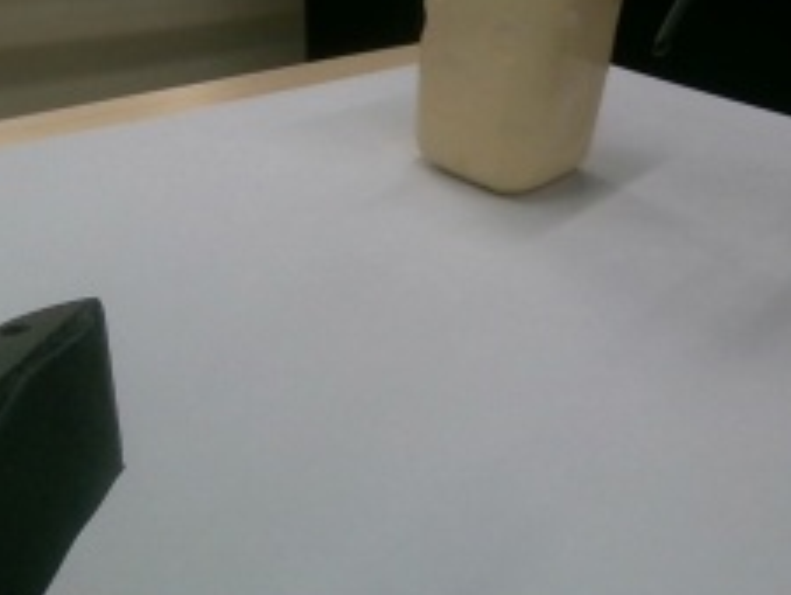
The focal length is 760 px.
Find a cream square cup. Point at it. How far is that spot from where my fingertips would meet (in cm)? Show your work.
Where the fingertips would meet: pixel (465, 321), depth: about 11.2 cm
Cream square cup: pixel (523, 8), depth: about 35.2 cm
Ahead = object depth - fingertip depth = 35.2 - 11.2 = 24.0 cm
Right of the fingertips: about 5.0 cm
Down from the fingertips: about -13.1 cm
Total distance = sqrt(ahead^2 + right^2 + down^2) = sqrt(24.0^2 + 5.0^2 + (-13.1)^2) = 27.8 cm
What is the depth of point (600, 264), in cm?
35.0
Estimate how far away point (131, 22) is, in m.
1.55
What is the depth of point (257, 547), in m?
0.20
